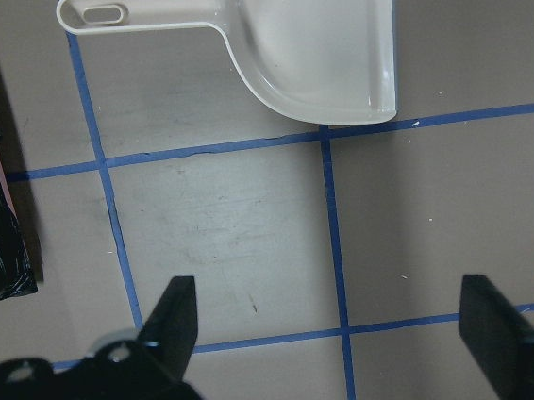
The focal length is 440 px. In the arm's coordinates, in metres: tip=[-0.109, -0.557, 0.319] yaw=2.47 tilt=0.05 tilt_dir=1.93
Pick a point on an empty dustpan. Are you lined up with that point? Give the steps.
Empty dustpan: at (318, 32)
Spot straight below the gripper: (303, 140)
Offset right in the image ≈ 0.018 m
Offset up in the image ≈ 0.110 m
Image right, in the arm's axes = (cos(yaw), sin(yaw)) = (cos(2.47), sin(2.47)) = (-0.783, 0.622)
Image up, in the arm's axes = (-sin(yaw), cos(yaw)) = (-0.622, -0.783)
Move = offset right · image right + offset up · image up = 0.018 · (-0.783, 0.622) + 0.110 · (-0.622, -0.783) = (-0.083, -0.075) m
New position = tip + move = (-0.109, -0.557) + (-0.083, -0.075) = (-0.192, -0.632) m
Distance to move = √((-0.083)² + (-0.075)²) = 0.112 m
Lined up (within 0.02 m)? 0.112 ≥ 0.02, so no
